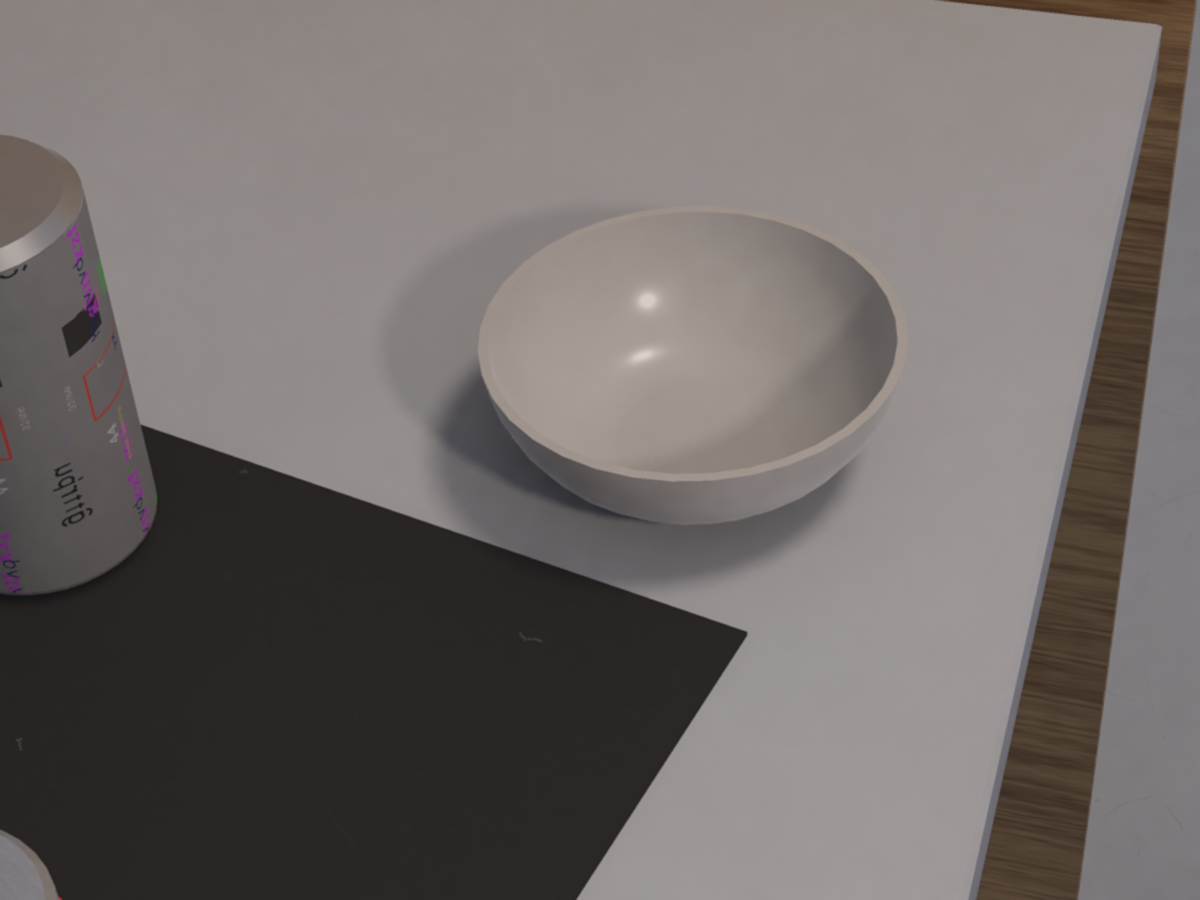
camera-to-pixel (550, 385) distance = 74 centimetres
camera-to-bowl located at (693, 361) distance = 76 centimetres
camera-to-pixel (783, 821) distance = 63 centimetres
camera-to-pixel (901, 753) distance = 64 centimetres
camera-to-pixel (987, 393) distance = 75 centimetres
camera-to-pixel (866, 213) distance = 82 centimetres
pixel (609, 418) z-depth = 74 centimetres
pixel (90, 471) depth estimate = 68 centimetres
